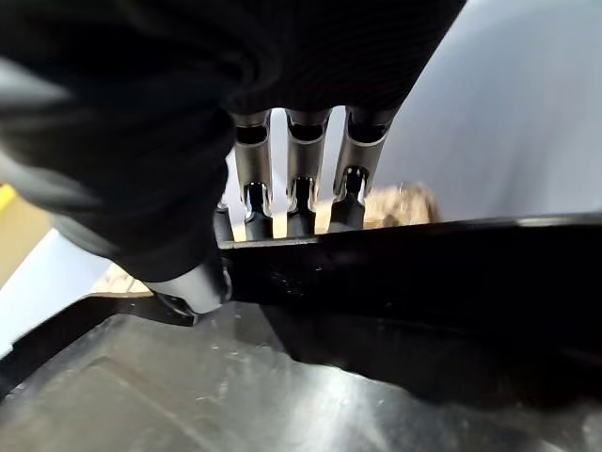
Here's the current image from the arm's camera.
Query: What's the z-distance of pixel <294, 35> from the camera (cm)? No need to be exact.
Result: 6 cm
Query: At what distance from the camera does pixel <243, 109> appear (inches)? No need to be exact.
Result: 3 in
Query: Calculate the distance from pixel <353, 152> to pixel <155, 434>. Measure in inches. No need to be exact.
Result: 6 in
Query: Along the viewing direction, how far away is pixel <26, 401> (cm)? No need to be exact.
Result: 18 cm
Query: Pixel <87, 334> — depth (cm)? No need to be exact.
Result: 22 cm
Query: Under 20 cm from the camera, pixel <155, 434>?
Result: yes
